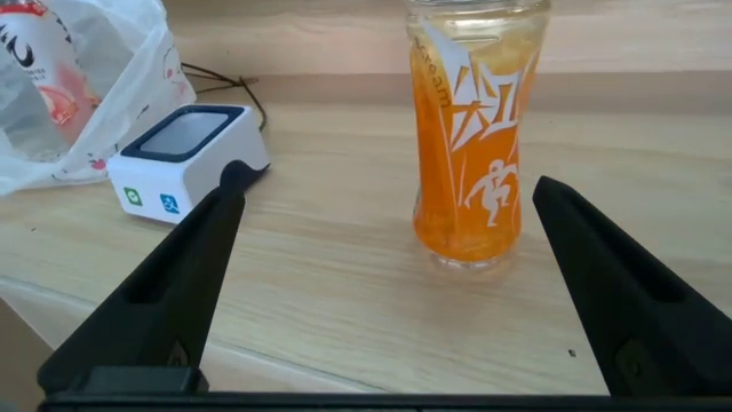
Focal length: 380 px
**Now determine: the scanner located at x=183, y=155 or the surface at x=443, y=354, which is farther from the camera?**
the scanner located at x=183, y=155

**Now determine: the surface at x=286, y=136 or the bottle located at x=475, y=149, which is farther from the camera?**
the surface at x=286, y=136

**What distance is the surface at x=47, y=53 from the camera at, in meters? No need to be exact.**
0.45 meters

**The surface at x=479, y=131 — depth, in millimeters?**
189 millimeters

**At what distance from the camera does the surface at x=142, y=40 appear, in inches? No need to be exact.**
20 inches

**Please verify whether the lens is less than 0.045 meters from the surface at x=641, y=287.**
no

